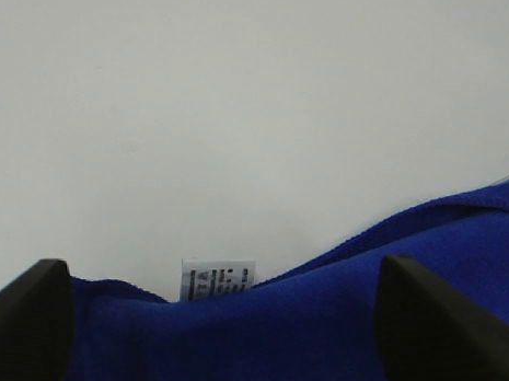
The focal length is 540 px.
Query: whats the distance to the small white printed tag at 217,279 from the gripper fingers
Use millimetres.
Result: about 96 mm
